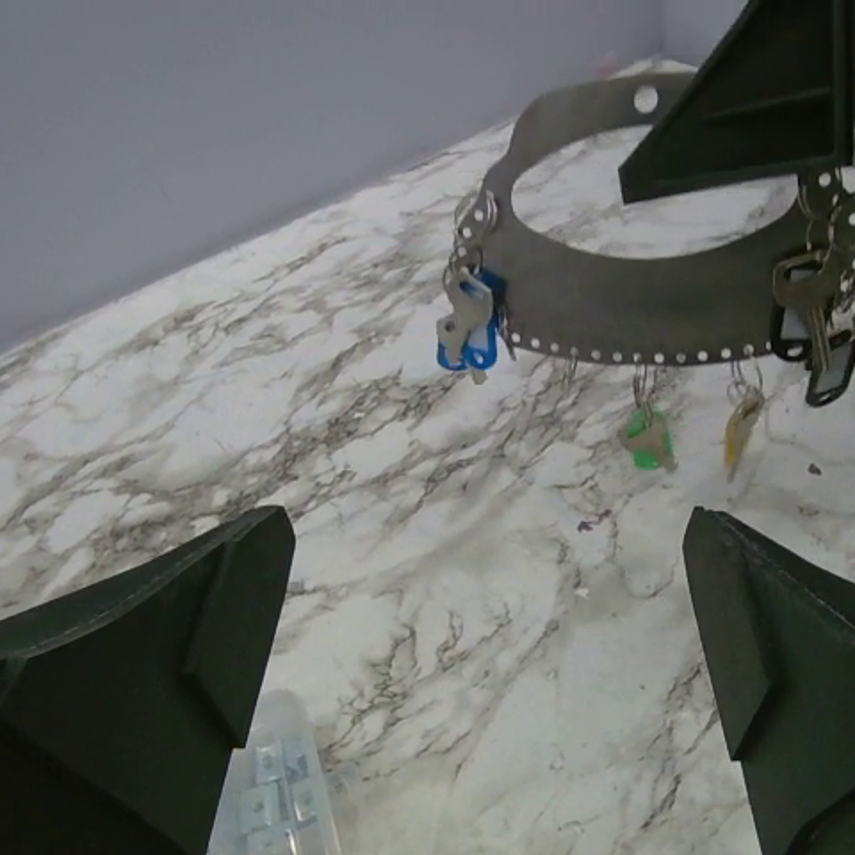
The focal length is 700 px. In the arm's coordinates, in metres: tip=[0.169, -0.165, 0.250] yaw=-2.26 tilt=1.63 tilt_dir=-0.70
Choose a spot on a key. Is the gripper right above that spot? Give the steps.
Key: pixel (807, 280)
Spot straight below the gripper: (560, 830)
Gap right in the image ≈ 0.114 m
Gap up in the image ≈ 0.139 m
Image right, in the arm's axes = (cos(yaw), sin(yaw)) = (cos(-2.26), sin(-2.26)) = (-0.636, -0.772)
Image up, in the arm's axes = (-sin(yaw), cos(yaw)) = (0.772, -0.636)
Move = gap right × image right + gap up × image up = 0.114 × (-0.636, -0.772) + 0.139 × (0.772, -0.636) = (0.035, -0.176) m
Goal = tip + move = (0.169, -0.165) + (0.035, -0.176) = (0.204, -0.341) m
Distance to move = √(0.035² + (-0.176)²) = 0.179 m
Lined up (within 0.02 m)? 0.179 ≥ 0.02, so no
